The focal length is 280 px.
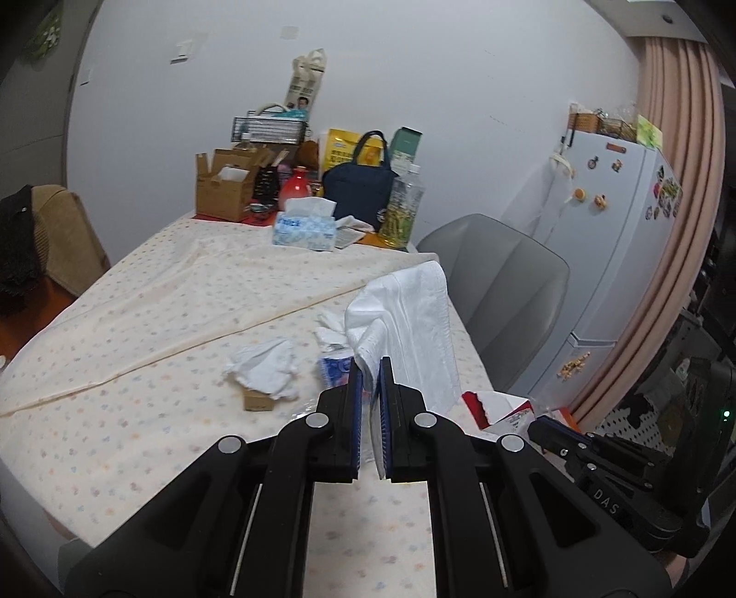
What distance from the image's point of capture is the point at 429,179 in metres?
1.087

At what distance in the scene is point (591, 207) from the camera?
85.1cm

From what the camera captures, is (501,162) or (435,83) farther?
(501,162)

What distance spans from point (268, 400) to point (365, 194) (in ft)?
2.132

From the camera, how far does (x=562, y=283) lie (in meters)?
0.573

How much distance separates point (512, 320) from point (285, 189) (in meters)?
0.714

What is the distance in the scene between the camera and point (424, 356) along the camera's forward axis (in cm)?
15.3

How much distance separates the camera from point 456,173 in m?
1.080

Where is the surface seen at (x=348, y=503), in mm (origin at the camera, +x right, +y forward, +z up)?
(-17, 198, -182)

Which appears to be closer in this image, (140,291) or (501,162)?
(140,291)

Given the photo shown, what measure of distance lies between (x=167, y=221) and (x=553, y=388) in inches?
76.79

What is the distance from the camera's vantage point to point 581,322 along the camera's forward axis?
89.5 cm

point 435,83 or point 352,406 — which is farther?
point 435,83

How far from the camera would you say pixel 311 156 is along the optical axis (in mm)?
936

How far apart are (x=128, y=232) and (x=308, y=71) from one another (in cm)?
114.2

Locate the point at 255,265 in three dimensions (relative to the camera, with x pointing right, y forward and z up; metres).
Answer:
(-0.205, 0.488, 0.053)

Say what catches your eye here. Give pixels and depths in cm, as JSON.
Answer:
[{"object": "table", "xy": [137, 322], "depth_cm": 29.4}]

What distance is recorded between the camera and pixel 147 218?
3.318ft
